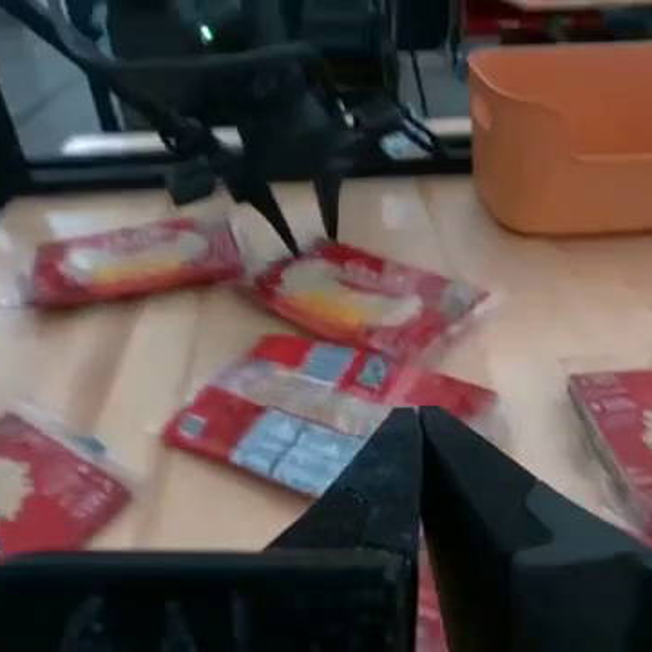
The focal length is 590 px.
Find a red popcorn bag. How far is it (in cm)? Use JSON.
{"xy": [133, 261], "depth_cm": 44.8}
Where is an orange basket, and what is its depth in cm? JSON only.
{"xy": [645, 136], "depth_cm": 59.2}
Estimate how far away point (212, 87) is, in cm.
36.3
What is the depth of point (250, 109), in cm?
38.2
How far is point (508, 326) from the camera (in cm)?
39.7
